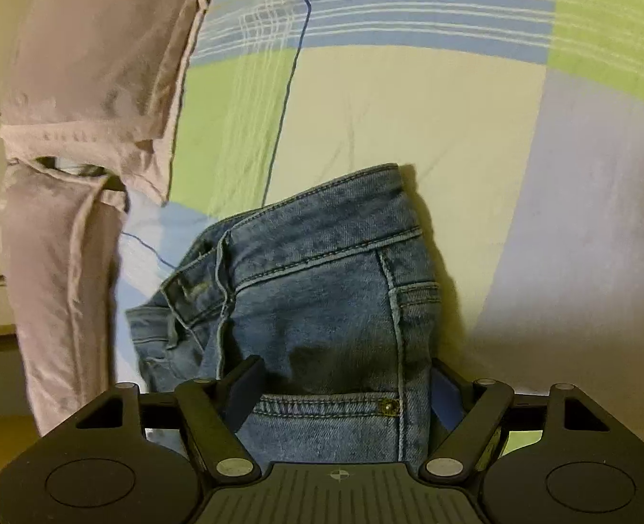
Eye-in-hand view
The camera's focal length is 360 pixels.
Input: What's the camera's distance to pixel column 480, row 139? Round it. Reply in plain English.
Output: Seen from the camera, pixel column 480, row 139 lies at a depth of 15cm.
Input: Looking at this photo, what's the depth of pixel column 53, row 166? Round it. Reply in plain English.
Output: Judging by eye, pixel column 53, row 166 is 38cm from the camera.
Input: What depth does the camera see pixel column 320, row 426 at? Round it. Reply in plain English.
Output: The depth of pixel column 320, row 426 is 14cm.
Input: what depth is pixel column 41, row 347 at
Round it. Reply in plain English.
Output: Pixel column 41, row 347 lies at roughly 48cm from the camera.
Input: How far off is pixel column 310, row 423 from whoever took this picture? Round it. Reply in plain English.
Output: The distance from the camera to pixel column 310, row 423 is 14cm.
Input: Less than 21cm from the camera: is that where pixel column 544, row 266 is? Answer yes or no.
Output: yes
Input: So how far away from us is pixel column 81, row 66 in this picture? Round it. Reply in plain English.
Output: Seen from the camera, pixel column 81, row 66 lies at a depth of 33cm.
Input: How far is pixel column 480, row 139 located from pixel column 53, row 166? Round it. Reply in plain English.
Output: Pixel column 480, row 139 and pixel column 53, row 166 are 51cm apart.
